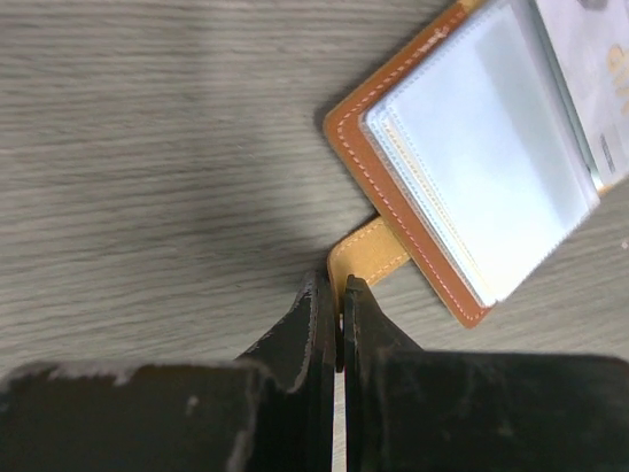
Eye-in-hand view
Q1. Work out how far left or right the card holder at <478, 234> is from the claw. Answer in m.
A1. The sideways correction needed to align the end effector with the card holder at <478, 234> is 0.050 m to the right.

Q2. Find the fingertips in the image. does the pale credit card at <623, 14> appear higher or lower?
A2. The pale credit card at <623, 14> is higher in the image.

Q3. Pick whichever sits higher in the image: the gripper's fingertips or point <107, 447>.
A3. The gripper's fingertips are higher in the image.

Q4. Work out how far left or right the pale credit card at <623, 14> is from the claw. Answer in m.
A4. The sideways correction needed to align the end effector with the pale credit card at <623, 14> is 0.100 m to the right.

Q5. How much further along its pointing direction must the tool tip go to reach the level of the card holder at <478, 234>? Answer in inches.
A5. Ignoring sideways offset, the card holder at <478, 234> is ahead of the fingertips along the tool axis by 0.8 in.

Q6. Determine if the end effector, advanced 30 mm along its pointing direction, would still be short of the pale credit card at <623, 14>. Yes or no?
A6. yes

